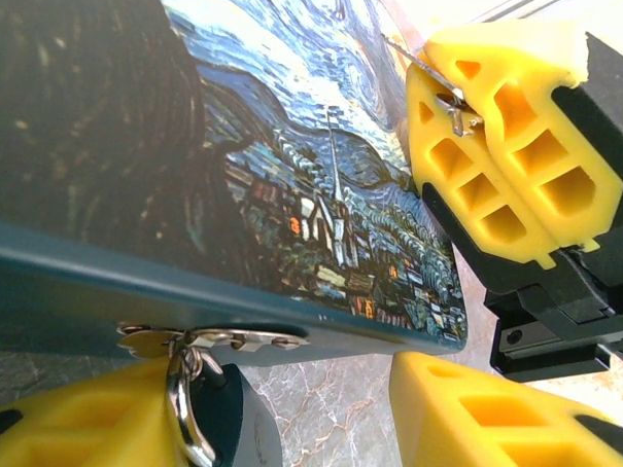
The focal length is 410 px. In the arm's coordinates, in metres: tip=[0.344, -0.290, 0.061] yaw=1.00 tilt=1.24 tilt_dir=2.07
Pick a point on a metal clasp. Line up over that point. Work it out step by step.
Metal clasp: pixel (236, 338)
Where the gripper would land: (295, 370)
Offset right in the image ≈ -0.031 m
Offset up in the image ≈ -0.001 m
Image right, in the arm's axes = (cos(yaw), sin(yaw)) = (cos(1.00), sin(1.00)) = (0.540, 0.841)
Image up, in the arm's axes = (-sin(yaw), cos(yaw)) = (-0.841, 0.540)
Move = offset right × image right + offset up × image up = -0.031 × (0.540, 0.841) + (-0.001) × (-0.841, 0.540) = (-0.016, -0.027) m
New position = tip + move = (0.344, -0.290) + (-0.016, -0.027) = (0.328, -0.317) m
Distance to move = √((-0.016)² + (-0.027)²) = 0.031 m
Lined up to begin with (within 0.02 m)? 0.031 ≥ 0.02, so no
